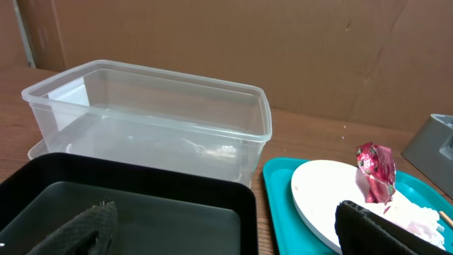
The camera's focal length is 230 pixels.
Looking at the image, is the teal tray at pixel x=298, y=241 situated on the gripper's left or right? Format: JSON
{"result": "right"}
